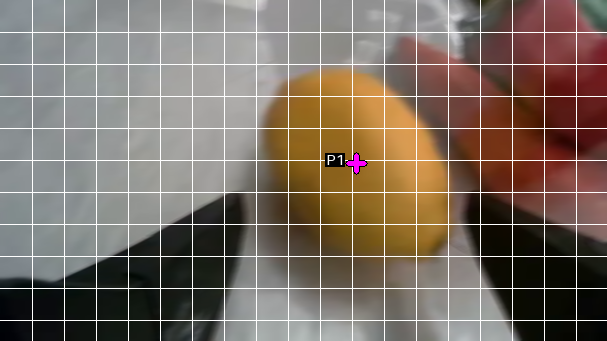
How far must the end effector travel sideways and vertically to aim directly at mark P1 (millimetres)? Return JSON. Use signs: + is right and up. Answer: {"right_mm": 1, "up_mm": 13}
